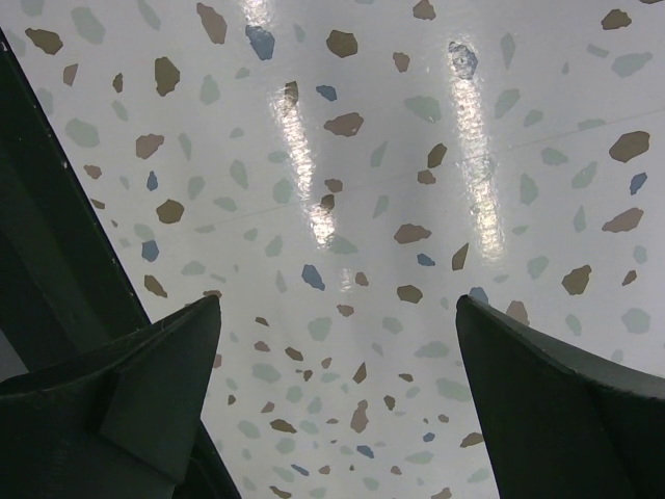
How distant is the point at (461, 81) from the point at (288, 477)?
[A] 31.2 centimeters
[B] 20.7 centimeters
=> A
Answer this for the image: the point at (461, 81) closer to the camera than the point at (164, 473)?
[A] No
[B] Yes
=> A
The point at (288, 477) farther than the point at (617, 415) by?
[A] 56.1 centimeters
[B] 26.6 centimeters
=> B
